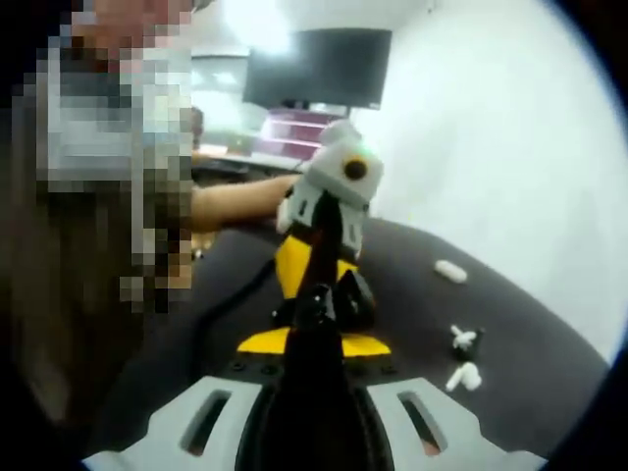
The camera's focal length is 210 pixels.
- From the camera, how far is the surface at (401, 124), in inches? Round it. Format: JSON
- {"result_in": 40}
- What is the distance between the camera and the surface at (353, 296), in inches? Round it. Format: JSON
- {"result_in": 4}
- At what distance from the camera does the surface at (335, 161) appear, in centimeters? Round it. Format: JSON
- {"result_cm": 20}
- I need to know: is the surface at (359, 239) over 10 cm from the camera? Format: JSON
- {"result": true}
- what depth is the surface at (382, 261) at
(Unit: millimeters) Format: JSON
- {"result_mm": 304}
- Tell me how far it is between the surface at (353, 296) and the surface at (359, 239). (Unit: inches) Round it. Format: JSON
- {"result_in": 5}
